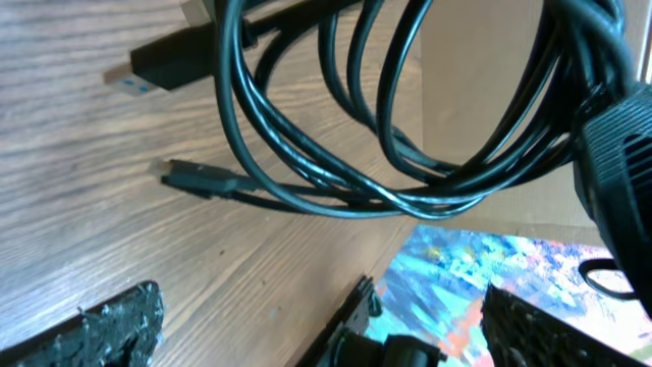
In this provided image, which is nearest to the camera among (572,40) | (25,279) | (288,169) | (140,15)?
(572,40)

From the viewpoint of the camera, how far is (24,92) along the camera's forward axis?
0.189 m

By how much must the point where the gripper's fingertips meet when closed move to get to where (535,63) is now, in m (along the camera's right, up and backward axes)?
(0.072, 0.075, -0.017)

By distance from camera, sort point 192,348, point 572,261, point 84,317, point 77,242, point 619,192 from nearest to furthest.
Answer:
1. point 84,317
2. point 619,192
3. point 77,242
4. point 192,348
5. point 572,261

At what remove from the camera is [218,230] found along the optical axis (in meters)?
0.320

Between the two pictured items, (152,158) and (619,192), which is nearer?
(619,192)

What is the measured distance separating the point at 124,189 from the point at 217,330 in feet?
0.565

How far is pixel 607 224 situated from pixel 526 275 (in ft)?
2.899

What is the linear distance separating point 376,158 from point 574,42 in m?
0.533

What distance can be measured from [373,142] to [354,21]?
0.677 feet

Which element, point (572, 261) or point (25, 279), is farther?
point (572, 261)

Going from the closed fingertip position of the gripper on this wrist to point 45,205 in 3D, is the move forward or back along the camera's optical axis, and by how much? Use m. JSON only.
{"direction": "forward", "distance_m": 0.106}

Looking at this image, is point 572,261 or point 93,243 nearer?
point 93,243

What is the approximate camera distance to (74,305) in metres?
0.220

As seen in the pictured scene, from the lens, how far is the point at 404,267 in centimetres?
108.8

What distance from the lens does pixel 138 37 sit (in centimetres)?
24.0

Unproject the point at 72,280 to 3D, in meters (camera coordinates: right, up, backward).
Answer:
(-0.169, -0.064, -0.218)

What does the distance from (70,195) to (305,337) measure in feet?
1.182

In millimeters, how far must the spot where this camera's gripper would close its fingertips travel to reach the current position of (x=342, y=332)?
452

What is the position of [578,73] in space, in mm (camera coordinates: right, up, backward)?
(79, 35, -103)

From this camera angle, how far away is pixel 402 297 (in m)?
1.124

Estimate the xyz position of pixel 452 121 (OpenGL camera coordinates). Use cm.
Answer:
(32.0, 15.8, -84.2)

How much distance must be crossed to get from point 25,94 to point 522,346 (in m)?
0.263

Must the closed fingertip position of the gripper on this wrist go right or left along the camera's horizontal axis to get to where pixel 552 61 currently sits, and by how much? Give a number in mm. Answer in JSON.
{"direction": "right", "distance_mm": 74}

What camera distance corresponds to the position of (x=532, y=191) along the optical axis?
31.39 inches

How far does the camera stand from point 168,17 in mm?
258

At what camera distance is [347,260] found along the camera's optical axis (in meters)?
0.565
